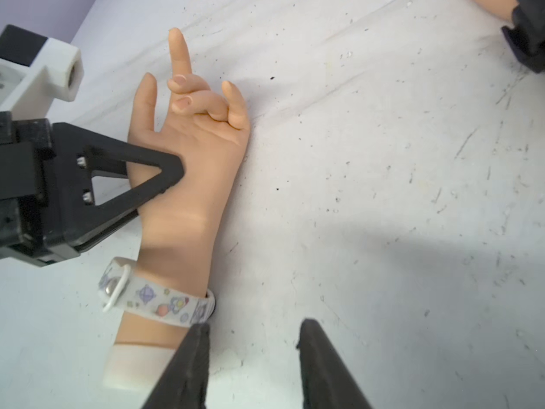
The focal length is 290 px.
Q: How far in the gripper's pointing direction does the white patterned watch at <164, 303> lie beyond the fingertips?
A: 4.9cm
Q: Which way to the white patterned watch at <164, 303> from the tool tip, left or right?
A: left
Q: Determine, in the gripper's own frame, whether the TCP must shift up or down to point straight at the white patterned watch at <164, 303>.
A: down
